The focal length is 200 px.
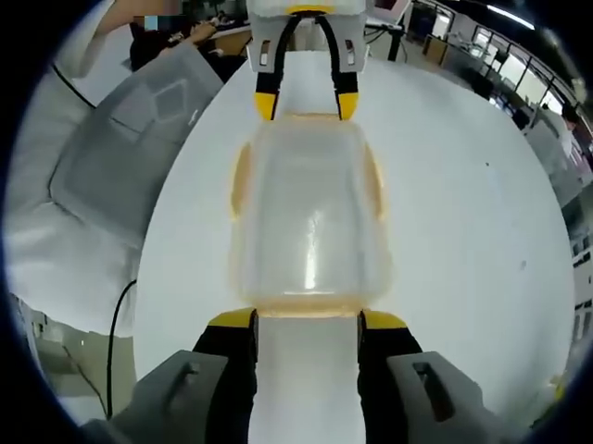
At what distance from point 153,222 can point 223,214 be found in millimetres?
117

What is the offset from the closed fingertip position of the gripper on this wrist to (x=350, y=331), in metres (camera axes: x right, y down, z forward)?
(0.034, 0.046, 0.036)

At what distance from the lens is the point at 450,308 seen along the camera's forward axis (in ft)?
0.533

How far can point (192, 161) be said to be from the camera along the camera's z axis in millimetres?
257

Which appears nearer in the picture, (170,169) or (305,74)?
(170,169)

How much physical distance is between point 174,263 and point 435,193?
1.132 feet

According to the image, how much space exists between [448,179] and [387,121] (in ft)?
0.470

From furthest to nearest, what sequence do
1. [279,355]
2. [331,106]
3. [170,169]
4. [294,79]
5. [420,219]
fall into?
[294,79]
[331,106]
[170,169]
[420,219]
[279,355]

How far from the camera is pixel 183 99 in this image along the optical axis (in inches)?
11.69

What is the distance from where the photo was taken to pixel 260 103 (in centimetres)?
16.2

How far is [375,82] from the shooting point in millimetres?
354

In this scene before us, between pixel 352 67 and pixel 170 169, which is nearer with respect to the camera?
pixel 352 67

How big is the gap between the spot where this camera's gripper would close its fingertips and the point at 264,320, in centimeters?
7.4

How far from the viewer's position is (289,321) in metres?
0.170

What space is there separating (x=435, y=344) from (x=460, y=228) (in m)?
0.152

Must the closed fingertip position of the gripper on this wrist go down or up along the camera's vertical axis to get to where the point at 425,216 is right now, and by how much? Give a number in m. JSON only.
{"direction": "up", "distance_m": 0.066}

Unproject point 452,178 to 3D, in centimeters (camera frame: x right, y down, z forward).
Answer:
(23.2, -7.2, 23.5)

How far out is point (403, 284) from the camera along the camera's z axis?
17.9cm

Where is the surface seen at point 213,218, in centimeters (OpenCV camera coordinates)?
(-10.7, -0.8, 21.6)

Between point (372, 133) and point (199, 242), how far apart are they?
28.8cm

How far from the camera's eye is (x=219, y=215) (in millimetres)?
217

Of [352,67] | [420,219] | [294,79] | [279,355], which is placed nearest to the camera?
[352,67]

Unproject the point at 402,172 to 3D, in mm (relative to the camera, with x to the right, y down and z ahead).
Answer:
(135, -72, 237)

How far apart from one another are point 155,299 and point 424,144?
1.481ft

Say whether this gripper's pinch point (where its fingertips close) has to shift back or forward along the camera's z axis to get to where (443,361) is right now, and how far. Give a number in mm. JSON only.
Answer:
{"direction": "back", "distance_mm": 82}

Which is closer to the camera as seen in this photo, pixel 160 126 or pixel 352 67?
pixel 352 67

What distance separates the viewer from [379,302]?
17.3cm
